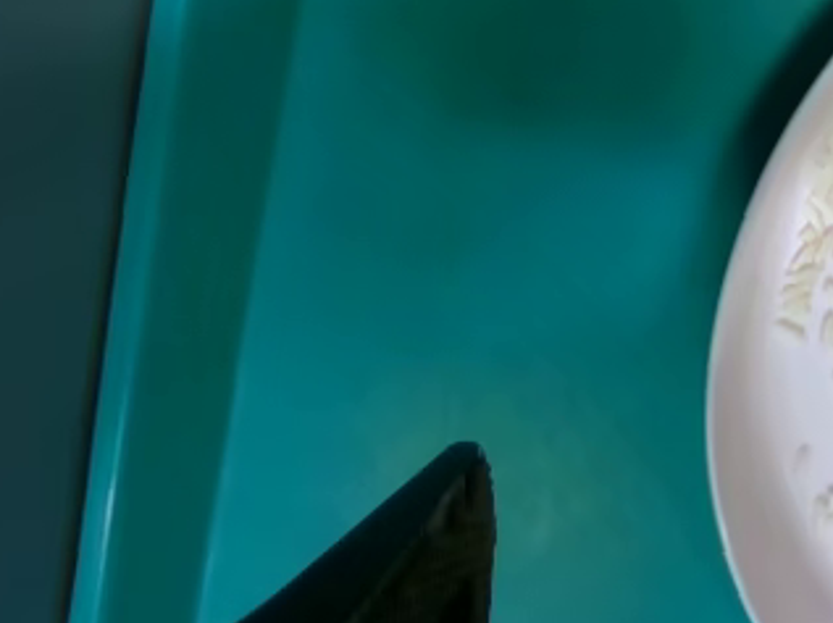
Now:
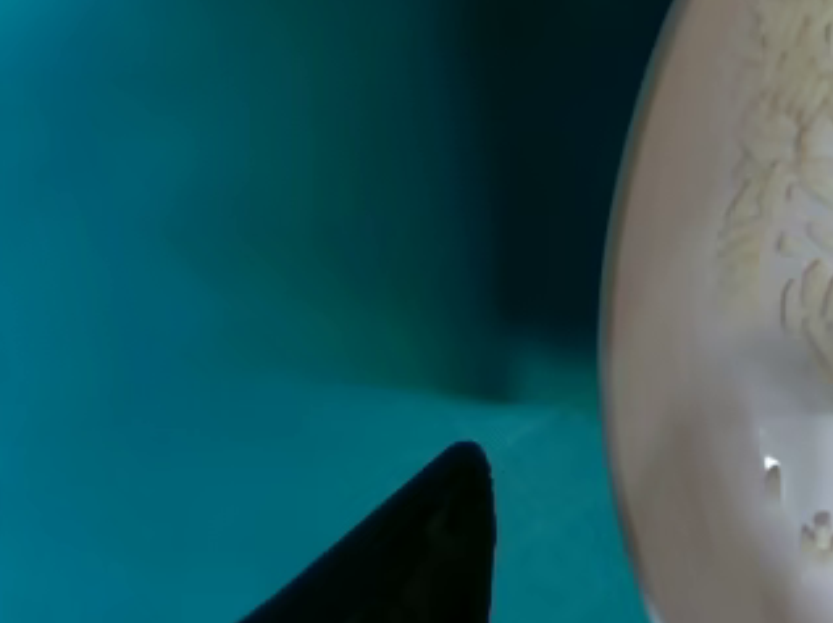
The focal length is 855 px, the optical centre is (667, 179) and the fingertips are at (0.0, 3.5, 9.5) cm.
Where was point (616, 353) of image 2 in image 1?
[714, 348]
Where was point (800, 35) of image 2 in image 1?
out of view
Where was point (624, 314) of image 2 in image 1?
[717, 322]
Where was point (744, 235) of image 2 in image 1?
[803, 276]
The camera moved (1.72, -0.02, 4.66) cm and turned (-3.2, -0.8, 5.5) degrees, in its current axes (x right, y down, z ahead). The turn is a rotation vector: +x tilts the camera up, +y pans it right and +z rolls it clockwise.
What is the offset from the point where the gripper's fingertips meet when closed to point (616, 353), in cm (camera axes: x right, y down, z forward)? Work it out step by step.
In image 1: (714, 348)
Lens distortion: small
Corrected for the turn = (714, 348) rotated by (3.2, 0.8, -5.5) degrees = (739, 293)
Shift in x = 739 - 616 = 123 px
Pixels from centre = 739 - 667 = 72 px
Depth = (focal length · move right - pixels from centre · move ahead) / shift = (855 · 1.72 - 72 · 4.66) / 123 = (1470.6 - 335.52) / 123 = 1135.08 / 123 = 9.2 cm
Right of the camera = (x - centre x) · depth / focal length = (616 - 667) · 9.2 / 855 = -0.5 cm
Down from the camera = (y - centre y) · depth / focal length = (353 - 179) · 9.2 / 855 = 1.9 cm
Offset = (right, down, depth) - fingertips = (-0.5, 1.9, 9.2) - (0.0, 3.5, 9.5) = (-0.5, -1.6, -0.3) cm
Is that point where the fingertips would close? maybe
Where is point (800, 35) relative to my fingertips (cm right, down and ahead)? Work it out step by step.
In image 1: out of view, so can't triangulate
Depth by eye ≈ 9.4 cm
Right of the camera = (x - centre x) · depth / focal length = (800 - 667) · 9.4 / 855 = 1.5 cm
Down from the camera = (y - centre y) · depth / focal length = (35 - 179) · 9.4 / 855 = -1.6 cm
Offset = (right, down, depth) - fingertips = (1.5, -1.6, 9.4) - (0.0, 3.5, 9.5) = (1.5, -5.1, -0.1) cm
Is that point where the fingertips would close? no
